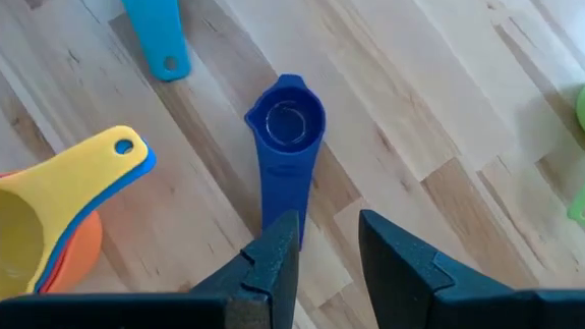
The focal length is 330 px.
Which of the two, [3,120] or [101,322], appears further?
[3,120]

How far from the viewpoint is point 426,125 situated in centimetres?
26.9

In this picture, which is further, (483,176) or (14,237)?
(483,176)

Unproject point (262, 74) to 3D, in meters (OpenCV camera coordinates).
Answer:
(-0.024, -0.073, 0.268)

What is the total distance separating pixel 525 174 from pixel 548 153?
0.029m

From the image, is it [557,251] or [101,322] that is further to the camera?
[557,251]

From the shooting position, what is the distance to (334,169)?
26.3 cm

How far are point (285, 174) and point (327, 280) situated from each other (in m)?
0.090

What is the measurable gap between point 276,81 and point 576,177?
0.862ft

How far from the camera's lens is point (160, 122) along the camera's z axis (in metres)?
0.261

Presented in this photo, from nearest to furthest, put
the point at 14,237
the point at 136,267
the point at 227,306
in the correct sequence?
the point at 227,306
the point at 14,237
the point at 136,267

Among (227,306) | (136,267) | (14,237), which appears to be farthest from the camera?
(136,267)

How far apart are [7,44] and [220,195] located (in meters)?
0.205

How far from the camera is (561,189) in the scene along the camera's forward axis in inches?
10.54

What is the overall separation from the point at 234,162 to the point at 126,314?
22.8 centimetres

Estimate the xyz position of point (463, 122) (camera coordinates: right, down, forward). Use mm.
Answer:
(143, -35, 270)

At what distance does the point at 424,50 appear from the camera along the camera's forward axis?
0.276 meters

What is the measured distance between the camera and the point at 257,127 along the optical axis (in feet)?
0.804

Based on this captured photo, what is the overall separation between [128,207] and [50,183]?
0.217ft

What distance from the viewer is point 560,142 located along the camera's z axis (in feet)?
0.891

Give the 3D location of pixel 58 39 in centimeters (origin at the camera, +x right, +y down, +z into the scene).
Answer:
(-18.6, -10.0, 26.5)

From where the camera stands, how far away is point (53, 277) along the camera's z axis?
0.195 meters

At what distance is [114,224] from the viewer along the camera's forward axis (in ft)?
0.826
